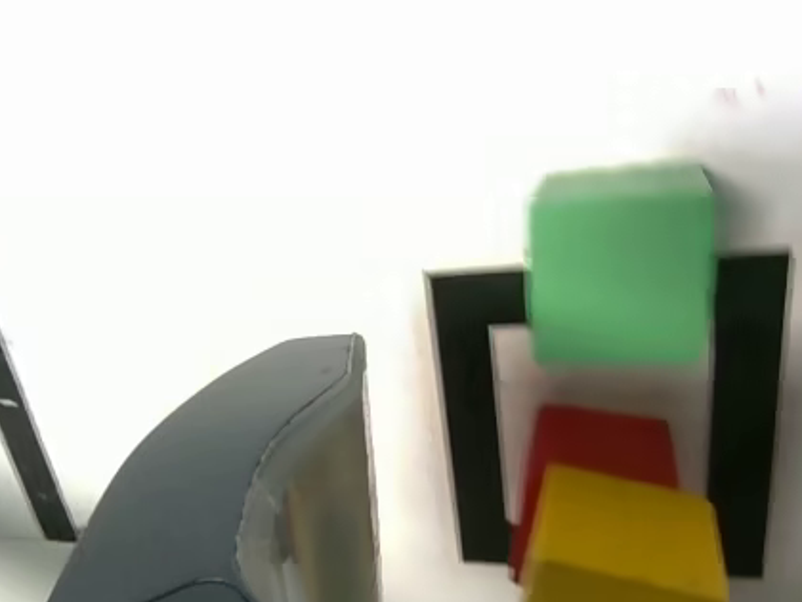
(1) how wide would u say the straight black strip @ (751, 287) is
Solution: 0.7 inches.
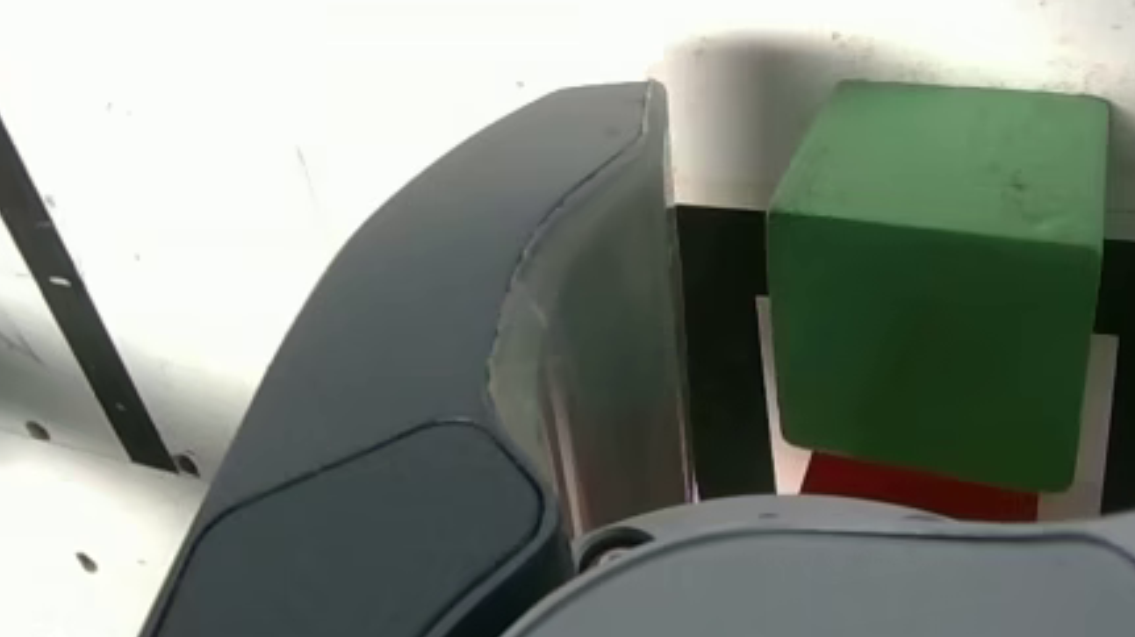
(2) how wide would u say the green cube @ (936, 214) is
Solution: 1.5 inches.
